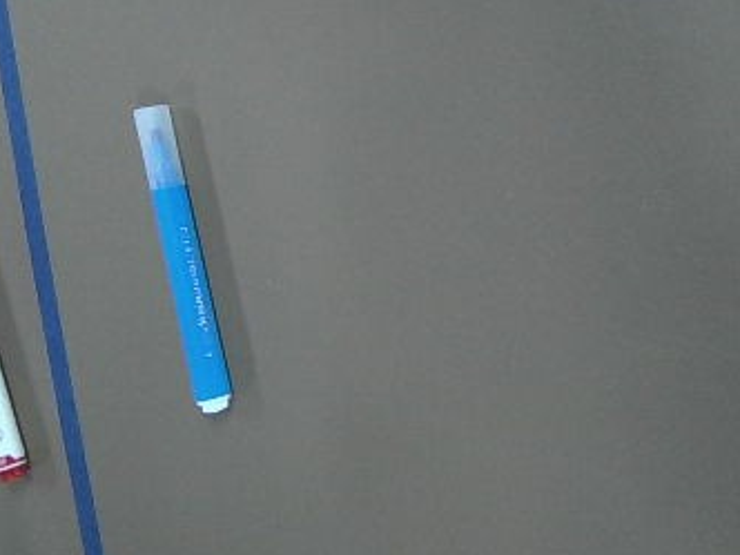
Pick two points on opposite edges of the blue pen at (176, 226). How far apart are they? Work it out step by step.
Physical size ≈ 13.5 cm
Edges: (150, 105), (217, 412)
Size in the image = √((217 - 150)² + (412 - 105)²) = 314 px
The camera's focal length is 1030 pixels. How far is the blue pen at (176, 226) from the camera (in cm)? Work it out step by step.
Distance from the camera = focal length × physical size / size in the image = 1030 × 13.5 / 314 = 44.3 cm
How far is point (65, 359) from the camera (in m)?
0.471
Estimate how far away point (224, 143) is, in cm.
44.3
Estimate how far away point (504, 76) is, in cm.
40.5
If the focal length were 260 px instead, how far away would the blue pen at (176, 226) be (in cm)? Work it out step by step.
Distance from the camera = focal length × physical size / size in the image = 260 × 13.5 / 314 = 11.2 cm
